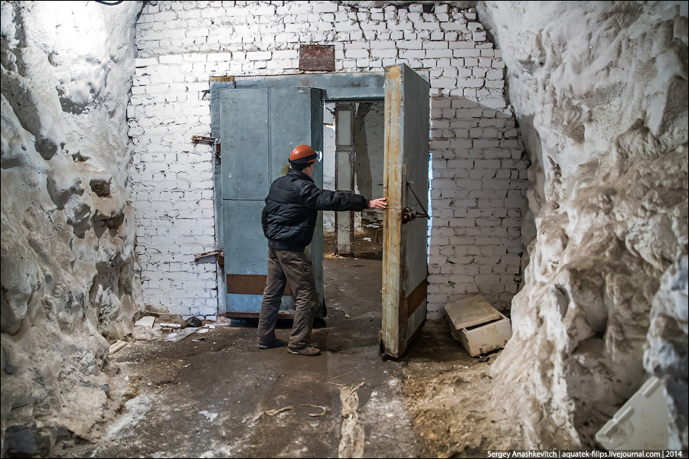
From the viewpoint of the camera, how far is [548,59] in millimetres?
2896

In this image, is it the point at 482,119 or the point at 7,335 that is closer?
the point at 7,335

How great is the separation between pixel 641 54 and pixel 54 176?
3.71 metres

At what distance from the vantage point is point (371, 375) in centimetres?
327

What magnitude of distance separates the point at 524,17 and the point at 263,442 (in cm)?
312

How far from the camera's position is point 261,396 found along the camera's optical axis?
2986mm

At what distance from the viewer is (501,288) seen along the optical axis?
4.16 metres

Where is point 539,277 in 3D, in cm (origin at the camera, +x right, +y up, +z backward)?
(131, -32, -299)

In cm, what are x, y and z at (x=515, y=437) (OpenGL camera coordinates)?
(91, -110, -236)

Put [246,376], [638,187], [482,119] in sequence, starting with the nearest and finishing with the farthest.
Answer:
[638,187] → [246,376] → [482,119]

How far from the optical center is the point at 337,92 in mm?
4062

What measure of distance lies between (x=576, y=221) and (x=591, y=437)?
1.14 m

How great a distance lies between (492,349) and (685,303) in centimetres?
194

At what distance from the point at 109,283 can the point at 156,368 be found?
3.35 ft

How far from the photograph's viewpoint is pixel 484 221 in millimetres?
4133

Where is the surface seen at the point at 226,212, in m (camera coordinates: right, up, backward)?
(-1.10, 0.16, -4.14)

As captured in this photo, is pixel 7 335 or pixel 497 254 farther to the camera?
pixel 497 254

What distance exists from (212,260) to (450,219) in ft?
7.62

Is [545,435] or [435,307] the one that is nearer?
[545,435]

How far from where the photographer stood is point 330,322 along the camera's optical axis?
14.5 feet

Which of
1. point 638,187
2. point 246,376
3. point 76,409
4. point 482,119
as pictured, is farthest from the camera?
point 482,119

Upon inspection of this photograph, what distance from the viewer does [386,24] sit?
4.02m

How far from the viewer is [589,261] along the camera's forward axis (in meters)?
2.23
